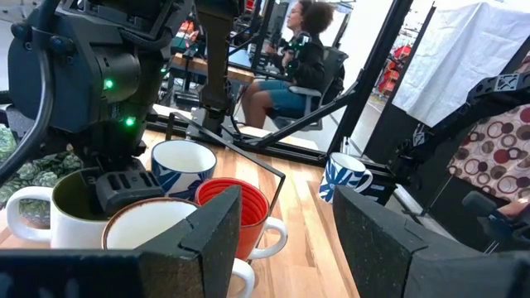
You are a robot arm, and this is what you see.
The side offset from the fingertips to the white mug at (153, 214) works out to 11.6 centimetres to the left.
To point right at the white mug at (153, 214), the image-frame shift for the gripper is down.
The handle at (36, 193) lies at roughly 26.7 centimetres from the camera.
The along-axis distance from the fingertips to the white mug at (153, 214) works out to 11.7 centimetres.
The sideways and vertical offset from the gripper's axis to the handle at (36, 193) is 24.3 centimetres to the left and 7.6 centimetres down.
